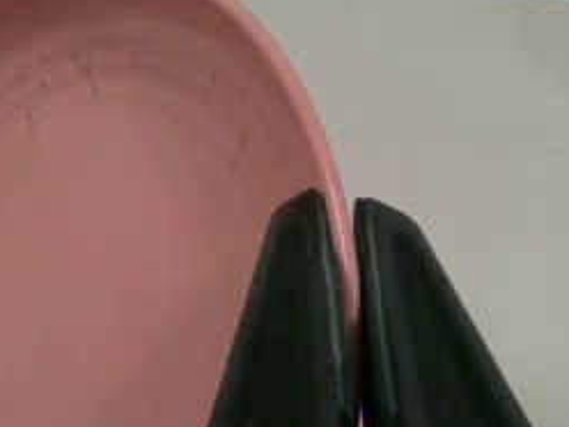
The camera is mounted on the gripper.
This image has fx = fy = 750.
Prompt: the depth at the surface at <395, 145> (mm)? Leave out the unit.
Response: 597

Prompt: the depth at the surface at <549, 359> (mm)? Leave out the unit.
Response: 443

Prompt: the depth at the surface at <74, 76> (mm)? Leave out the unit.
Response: 179

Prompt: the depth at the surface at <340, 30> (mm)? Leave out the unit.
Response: 684

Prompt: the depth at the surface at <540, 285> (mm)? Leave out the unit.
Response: 488

